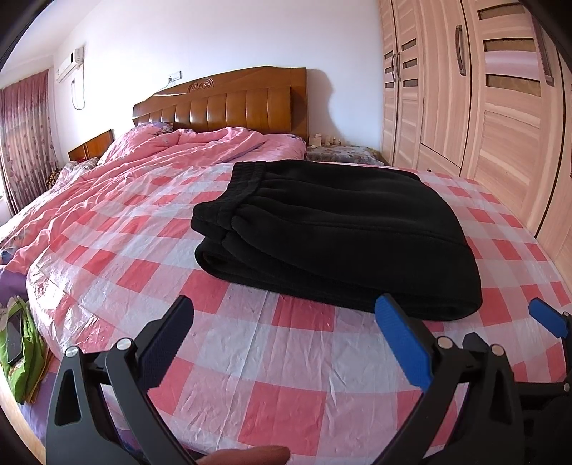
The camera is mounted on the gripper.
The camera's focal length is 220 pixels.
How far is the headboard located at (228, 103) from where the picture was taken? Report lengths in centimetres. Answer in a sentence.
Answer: The distance between the lens and the headboard located at (228, 103) is 149.2 cm.
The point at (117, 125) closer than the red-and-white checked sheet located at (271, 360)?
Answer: No
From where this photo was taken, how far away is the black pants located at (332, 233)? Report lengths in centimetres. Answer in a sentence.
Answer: The black pants located at (332, 233) appears at a camera distance of 18.9 cm.
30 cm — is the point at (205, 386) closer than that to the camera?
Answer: Yes
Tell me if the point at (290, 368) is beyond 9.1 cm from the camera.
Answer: Yes
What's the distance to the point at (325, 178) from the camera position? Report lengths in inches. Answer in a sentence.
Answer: Measured from the camera, the point at (325, 178) is 12.1 in away.
